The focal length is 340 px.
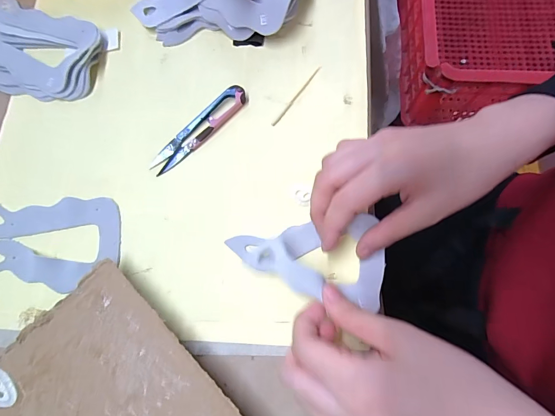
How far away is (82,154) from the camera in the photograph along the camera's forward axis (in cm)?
29.4

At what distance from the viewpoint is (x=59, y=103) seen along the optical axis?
12.06 inches

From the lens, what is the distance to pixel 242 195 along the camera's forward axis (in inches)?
11.06

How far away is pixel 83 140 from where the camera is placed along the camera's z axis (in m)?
0.298

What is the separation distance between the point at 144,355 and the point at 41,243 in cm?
13.2

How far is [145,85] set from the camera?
307mm

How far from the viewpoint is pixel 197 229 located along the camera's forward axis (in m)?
0.275

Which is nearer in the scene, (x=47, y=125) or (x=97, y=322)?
(x=97, y=322)

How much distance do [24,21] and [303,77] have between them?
10.29 inches

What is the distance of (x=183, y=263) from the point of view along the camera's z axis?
26.9 cm

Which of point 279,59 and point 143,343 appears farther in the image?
point 279,59

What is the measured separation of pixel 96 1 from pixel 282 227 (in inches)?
11.24

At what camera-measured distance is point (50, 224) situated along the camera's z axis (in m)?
0.281

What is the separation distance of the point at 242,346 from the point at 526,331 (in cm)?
22.3

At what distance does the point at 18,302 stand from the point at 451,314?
40.4 centimetres

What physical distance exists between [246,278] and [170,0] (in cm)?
25.2

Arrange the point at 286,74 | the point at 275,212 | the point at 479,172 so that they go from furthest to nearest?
the point at 286,74, the point at 275,212, the point at 479,172

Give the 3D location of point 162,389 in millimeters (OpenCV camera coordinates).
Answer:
(-75, 119, 225)

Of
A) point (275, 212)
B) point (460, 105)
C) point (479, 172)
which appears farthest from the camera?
point (460, 105)

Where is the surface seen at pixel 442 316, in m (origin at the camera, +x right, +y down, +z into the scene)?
(0.183, 0.120, 0.381)

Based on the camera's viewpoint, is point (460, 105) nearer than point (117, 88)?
No

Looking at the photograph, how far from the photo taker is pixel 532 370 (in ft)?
0.842

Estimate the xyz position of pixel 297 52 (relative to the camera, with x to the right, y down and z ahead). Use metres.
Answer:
(0.018, -0.141, 0.311)
